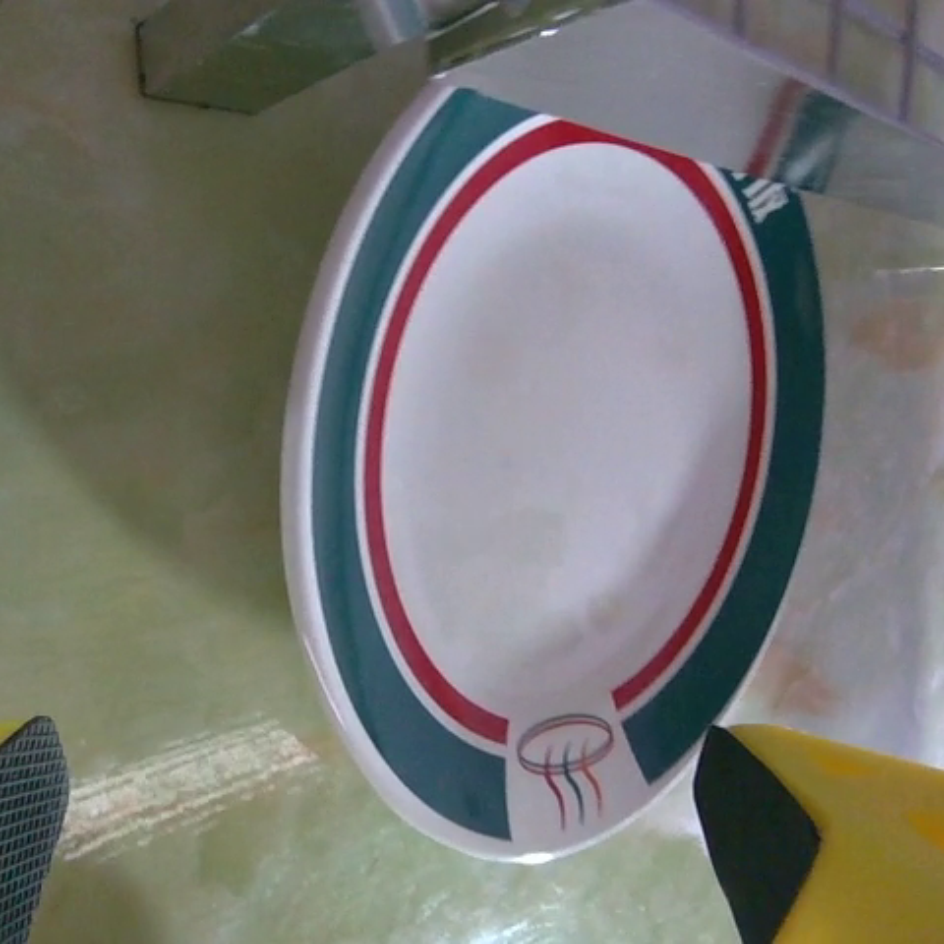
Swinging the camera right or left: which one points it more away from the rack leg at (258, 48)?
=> Right
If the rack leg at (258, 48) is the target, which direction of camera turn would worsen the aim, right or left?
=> Right
